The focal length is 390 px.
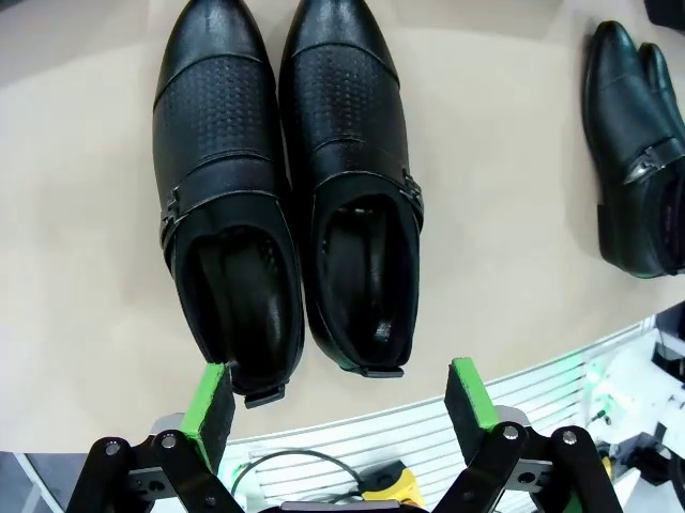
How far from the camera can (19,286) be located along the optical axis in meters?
0.242

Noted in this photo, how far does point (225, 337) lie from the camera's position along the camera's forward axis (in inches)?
8.33

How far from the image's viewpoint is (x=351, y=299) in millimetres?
222

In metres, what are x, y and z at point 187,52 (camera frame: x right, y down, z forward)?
(-0.096, -0.130, 0.204)

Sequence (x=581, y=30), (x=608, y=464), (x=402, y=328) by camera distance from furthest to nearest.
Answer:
(x=608, y=464)
(x=581, y=30)
(x=402, y=328)

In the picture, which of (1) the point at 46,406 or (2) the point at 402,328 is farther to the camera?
(1) the point at 46,406

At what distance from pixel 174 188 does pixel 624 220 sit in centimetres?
38.6

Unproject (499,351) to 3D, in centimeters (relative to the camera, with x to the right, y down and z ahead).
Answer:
(15.6, 8.8, 35.7)

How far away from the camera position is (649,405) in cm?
48.0

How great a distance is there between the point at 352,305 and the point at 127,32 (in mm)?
256

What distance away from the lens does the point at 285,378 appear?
8.42 inches

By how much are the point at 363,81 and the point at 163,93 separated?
0.127 metres

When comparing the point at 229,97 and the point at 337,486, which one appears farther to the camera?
the point at 337,486

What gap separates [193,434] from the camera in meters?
0.096

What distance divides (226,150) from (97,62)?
155mm

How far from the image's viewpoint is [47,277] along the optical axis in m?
0.247

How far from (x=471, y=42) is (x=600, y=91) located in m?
0.147

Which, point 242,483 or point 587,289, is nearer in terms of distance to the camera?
point 587,289

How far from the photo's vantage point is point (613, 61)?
28.0 centimetres

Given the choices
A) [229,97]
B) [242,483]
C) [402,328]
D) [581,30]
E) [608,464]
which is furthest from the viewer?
[608,464]

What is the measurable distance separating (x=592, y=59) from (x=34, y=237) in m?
0.534

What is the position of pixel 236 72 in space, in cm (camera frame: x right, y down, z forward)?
(-6.3, -11.3, 20.6)

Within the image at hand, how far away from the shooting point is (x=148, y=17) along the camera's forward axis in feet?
0.729
